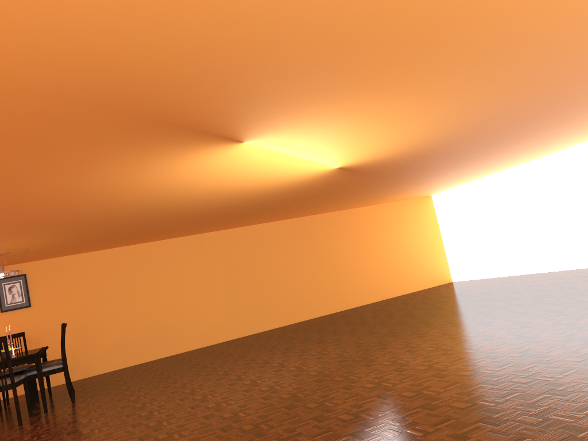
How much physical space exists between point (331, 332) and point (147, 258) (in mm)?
3075

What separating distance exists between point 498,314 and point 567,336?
1491 mm

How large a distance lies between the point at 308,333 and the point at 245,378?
7.37 ft

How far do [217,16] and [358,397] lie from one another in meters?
2.29

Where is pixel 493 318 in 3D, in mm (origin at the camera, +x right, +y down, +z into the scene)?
(1871, 918, 4776)

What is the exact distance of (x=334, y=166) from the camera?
4844 mm

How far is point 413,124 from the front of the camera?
3867 mm

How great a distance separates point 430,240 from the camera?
384 inches

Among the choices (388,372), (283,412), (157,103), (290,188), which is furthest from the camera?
(290,188)

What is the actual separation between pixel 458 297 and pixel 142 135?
17.9 ft

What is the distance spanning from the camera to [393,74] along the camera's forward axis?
2.69 m

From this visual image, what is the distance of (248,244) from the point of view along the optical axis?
829 centimetres

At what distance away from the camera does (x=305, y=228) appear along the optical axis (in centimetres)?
875

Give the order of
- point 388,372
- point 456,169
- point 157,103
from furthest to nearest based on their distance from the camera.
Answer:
point 456,169, point 388,372, point 157,103

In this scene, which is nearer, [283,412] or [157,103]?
[157,103]

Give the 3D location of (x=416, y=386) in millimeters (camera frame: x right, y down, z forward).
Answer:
(725, 985, 3026)

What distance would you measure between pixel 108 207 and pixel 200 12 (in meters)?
3.16

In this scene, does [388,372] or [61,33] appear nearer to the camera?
[61,33]

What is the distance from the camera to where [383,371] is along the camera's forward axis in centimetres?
359

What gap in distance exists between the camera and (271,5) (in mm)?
1745

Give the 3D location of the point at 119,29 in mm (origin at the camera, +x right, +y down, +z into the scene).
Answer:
(-580, -634, 1690)

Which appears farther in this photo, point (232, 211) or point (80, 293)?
point (80, 293)

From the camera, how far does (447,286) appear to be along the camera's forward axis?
9108 millimetres
